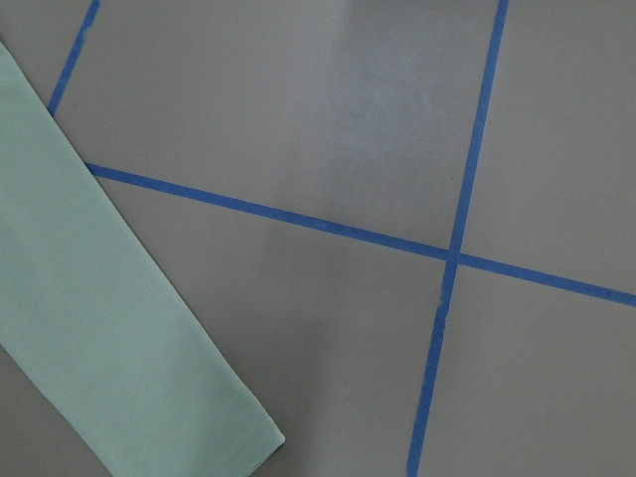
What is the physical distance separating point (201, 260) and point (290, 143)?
0.136 m

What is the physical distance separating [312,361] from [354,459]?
0.277ft

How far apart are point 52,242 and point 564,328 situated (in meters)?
0.456

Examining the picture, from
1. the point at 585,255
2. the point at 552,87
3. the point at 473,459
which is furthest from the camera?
the point at 552,87

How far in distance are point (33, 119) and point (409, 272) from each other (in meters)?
0.382

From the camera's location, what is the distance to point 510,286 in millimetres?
400

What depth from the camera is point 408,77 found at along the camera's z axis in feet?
1.454

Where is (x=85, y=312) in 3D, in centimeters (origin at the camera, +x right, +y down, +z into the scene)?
(-20.2, 6.6, 39.8)

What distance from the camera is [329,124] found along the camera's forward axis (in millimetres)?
434

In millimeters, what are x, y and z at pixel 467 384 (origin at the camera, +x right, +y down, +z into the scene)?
(124, 123, 384)

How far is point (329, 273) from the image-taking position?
1.326ft

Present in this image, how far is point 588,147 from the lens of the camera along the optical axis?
0.426m

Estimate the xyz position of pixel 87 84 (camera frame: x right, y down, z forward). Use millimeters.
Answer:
(-224, -148, 445)

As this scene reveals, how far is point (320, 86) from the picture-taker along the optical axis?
1.450 feet

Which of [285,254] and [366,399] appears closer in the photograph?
[366,399]

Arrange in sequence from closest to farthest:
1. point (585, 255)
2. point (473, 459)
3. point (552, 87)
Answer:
point (473, 459), point (585, 255), point (552, 87)

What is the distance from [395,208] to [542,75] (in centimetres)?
19.8

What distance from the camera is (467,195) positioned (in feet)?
1.370

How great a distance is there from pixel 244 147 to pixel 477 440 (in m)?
0.324

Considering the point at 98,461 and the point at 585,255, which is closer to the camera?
the point at 98,461

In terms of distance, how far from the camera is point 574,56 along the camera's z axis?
447 millimetres

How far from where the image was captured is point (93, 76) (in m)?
0.447

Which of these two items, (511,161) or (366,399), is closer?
(366,399)
